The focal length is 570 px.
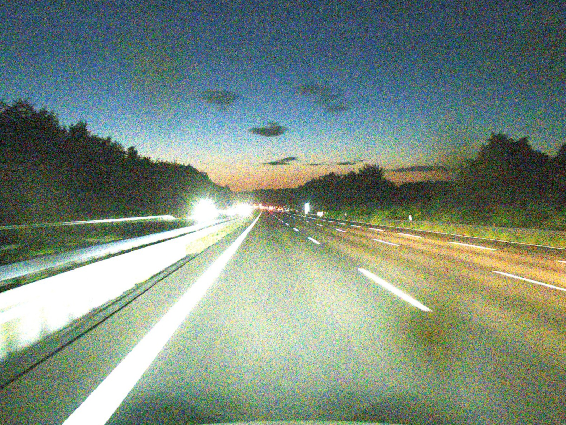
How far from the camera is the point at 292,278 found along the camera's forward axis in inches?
520

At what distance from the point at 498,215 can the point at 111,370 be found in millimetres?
40631

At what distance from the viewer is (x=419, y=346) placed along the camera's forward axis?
668 centimetres

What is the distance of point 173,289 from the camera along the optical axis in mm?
11081

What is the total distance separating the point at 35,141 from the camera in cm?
7028

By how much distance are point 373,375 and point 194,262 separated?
11.9 m

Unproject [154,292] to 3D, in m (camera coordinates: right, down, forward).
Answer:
(-2.41, 1.43, 10.70)

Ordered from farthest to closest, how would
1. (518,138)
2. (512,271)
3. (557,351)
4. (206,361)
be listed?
(518,138)
(512,271)
(557,351)
(206,361)

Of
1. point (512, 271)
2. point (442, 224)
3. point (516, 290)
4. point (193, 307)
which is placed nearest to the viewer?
point (193, 307)

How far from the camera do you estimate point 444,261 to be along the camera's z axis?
18.5 m

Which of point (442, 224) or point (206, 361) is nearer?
point (206, 361)

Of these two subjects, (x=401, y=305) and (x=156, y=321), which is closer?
(x=156, y=321)

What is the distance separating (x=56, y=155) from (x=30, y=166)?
387 inches

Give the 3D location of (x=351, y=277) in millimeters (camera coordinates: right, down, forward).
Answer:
(1625, 1462, 13555)

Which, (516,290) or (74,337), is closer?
(74,337)

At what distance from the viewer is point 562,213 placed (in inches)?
1421

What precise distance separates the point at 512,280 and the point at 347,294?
16.4 feet

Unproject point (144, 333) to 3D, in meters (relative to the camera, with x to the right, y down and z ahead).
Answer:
(-1.71, 1.43, 7.07)

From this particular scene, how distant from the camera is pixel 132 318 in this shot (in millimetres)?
8106

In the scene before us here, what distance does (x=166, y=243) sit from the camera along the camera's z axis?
15.4 m

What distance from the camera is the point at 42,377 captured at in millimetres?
5275

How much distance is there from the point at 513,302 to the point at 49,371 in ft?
25.8

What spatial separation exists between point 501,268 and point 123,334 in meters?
12.3
